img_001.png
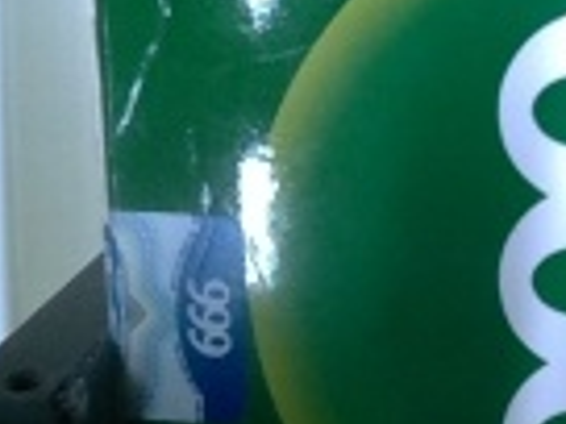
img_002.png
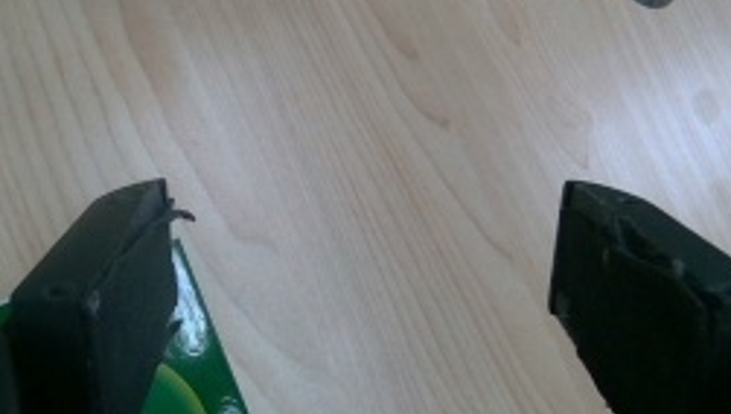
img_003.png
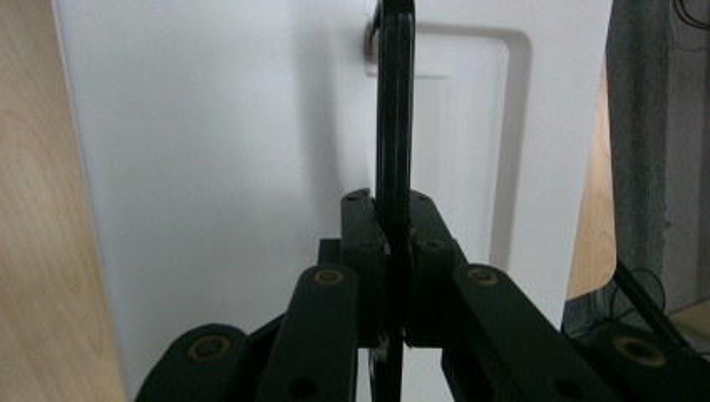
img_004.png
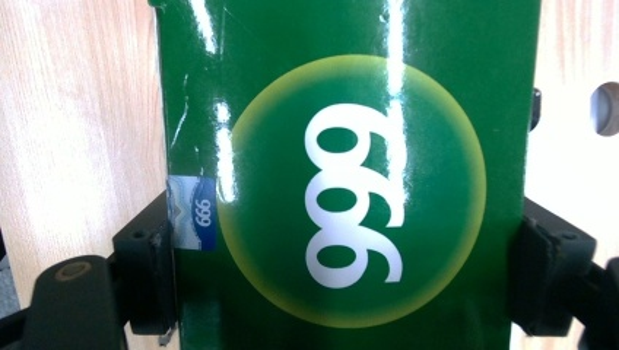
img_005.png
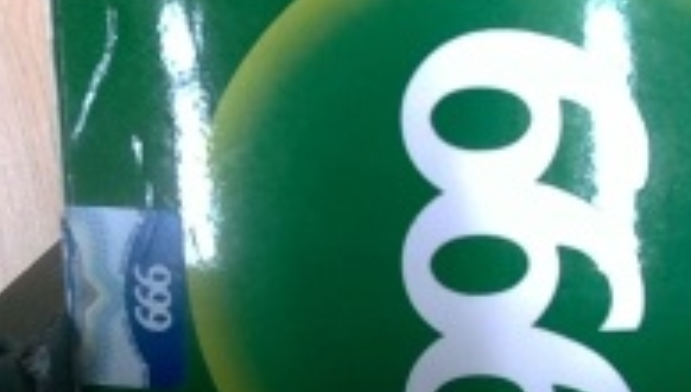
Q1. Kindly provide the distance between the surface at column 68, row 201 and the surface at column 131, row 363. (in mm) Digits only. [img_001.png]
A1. 183

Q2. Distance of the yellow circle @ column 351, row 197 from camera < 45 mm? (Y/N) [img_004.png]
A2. N

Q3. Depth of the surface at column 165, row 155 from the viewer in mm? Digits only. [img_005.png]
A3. 70

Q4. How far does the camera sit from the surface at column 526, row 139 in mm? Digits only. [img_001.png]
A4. 66

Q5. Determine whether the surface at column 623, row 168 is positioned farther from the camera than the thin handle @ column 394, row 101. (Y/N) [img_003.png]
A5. Y

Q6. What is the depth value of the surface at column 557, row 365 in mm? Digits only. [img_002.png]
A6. 283

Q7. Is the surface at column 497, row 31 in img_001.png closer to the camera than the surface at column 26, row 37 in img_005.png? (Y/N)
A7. Y

